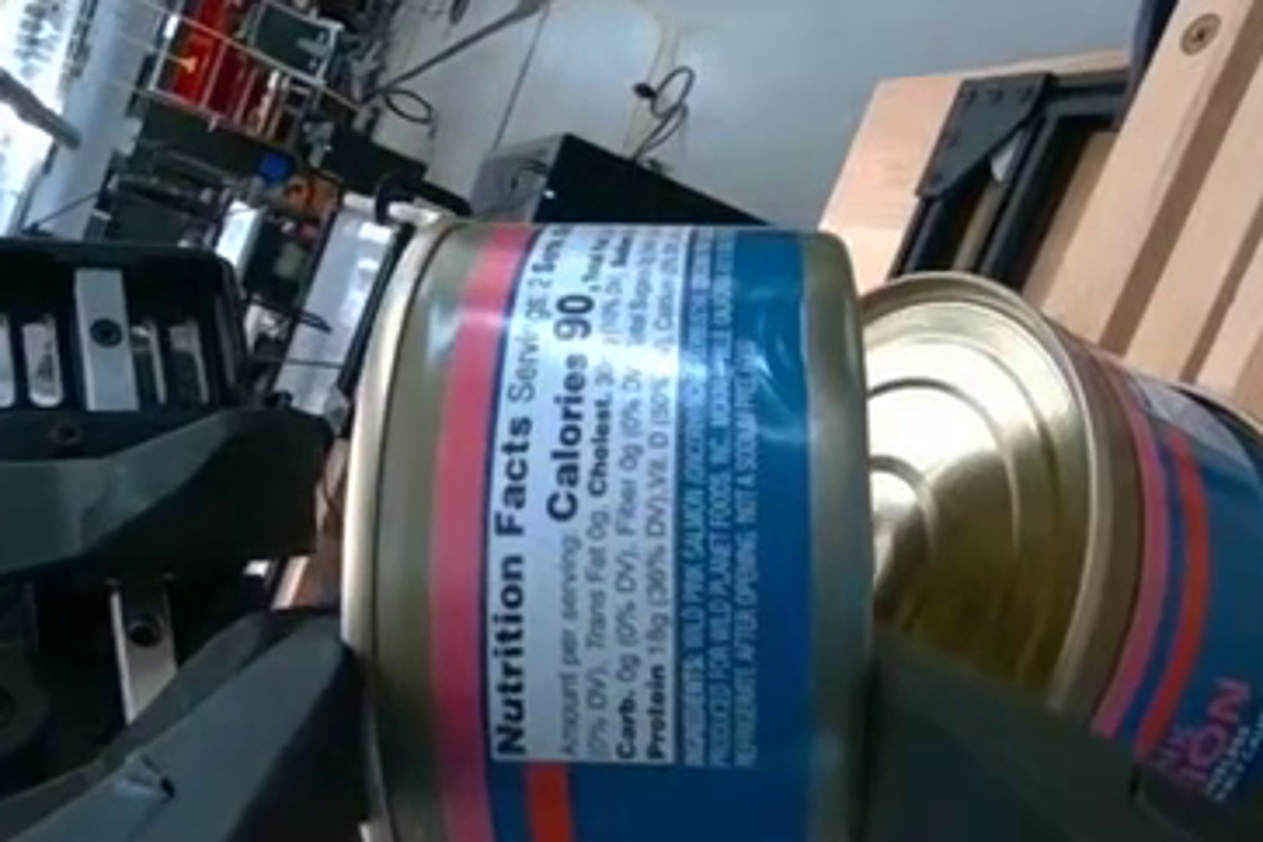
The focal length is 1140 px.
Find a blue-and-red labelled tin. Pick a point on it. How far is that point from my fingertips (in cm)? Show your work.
Where the fingertips would meet: at (607, 674), depth ≈ 10.9 cm
Blue-and-red labelled tin: at (607, 481), depth ≈ 9.5 cm
Ahead = object depth - fingertip depth = 9.5 - 10.9 = -1.4 cm
Right of the fingertips ≈ -0.1 cm
Down from the fingertips ≈ -1.8 cm
Total distance = √(ahead² + right² + down²) = √((-1.4)² + (-0.1)² + (-1.8)²) = 2.3 cm
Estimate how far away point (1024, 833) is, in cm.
7.2
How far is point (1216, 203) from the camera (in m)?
0.220
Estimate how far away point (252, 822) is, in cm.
6.7
